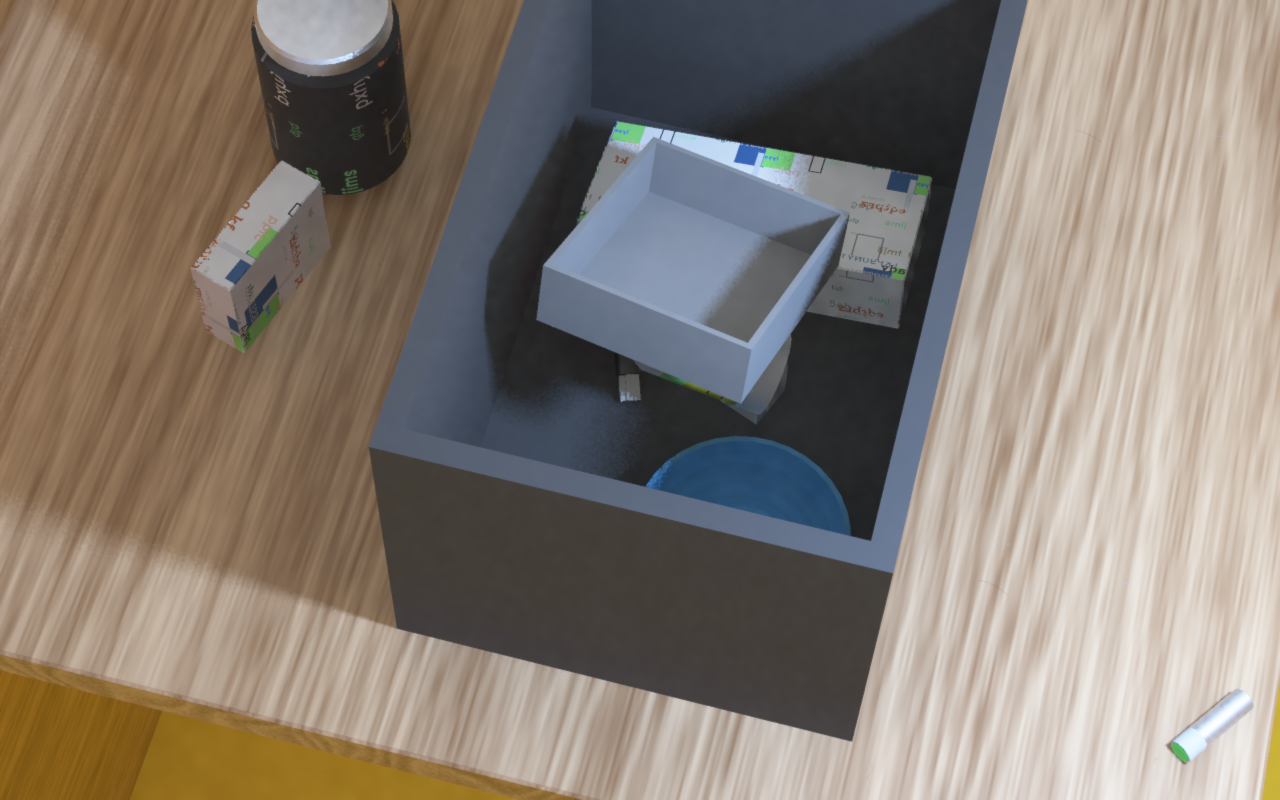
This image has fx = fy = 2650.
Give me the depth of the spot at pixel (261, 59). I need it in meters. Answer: Somewhere near 1.52 meters.
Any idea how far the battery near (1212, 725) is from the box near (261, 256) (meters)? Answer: 0.59 meters or so.
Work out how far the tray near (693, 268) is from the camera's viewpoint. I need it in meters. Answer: Depth: 1.44 meters.
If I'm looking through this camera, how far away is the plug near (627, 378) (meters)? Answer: Close to 1.54 meters.
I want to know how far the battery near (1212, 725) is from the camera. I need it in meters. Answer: The depth is 1.44 meters.
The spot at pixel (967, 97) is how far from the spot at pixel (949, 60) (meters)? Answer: Looks like 0.03 meters.
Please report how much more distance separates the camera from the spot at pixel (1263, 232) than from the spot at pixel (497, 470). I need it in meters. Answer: Around 0.33 meters, I think.
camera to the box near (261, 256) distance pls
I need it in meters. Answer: About 1.51 meters.
